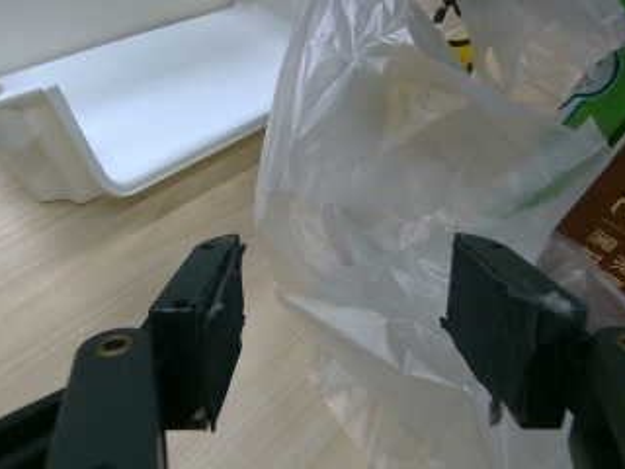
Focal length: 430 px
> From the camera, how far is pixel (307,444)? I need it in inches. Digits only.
6.8
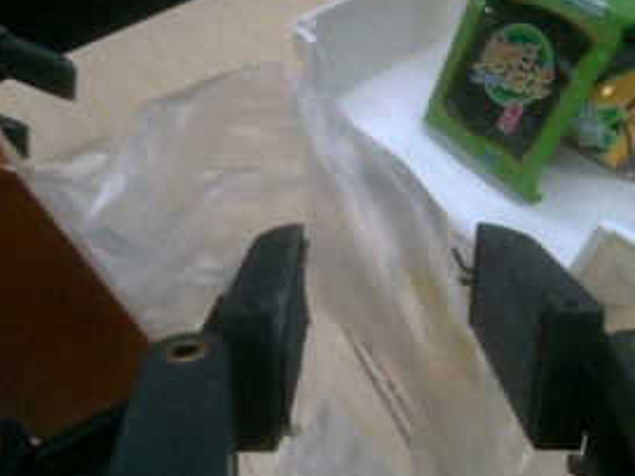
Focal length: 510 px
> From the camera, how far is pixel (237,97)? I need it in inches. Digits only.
9.7
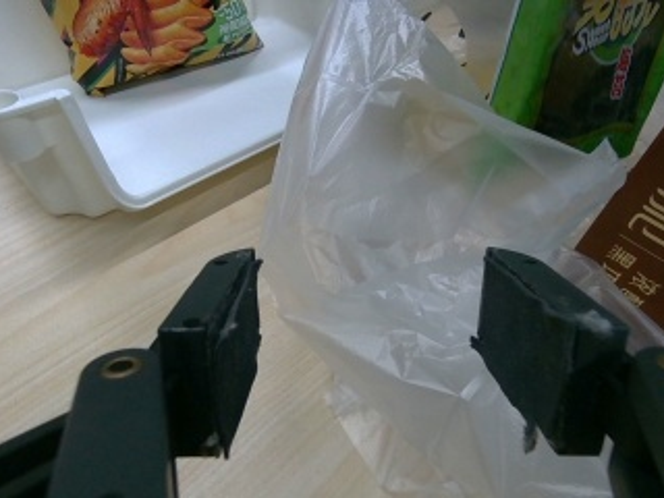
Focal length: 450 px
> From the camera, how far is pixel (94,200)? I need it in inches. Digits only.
9.2
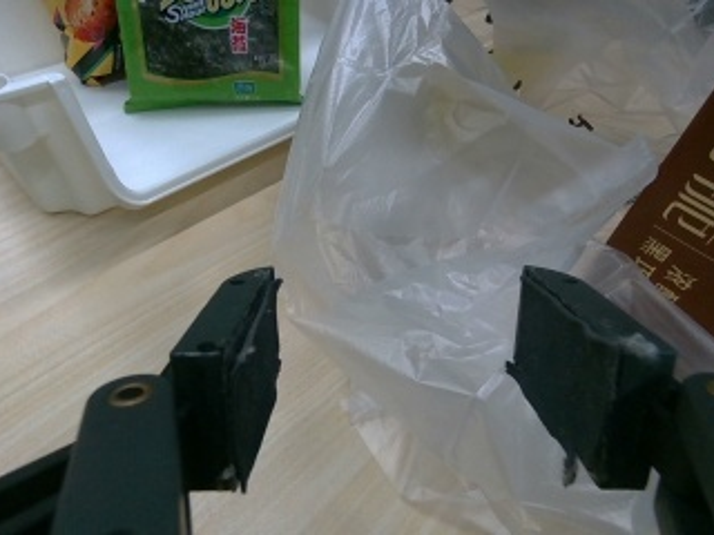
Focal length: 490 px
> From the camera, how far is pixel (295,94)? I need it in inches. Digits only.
13.0
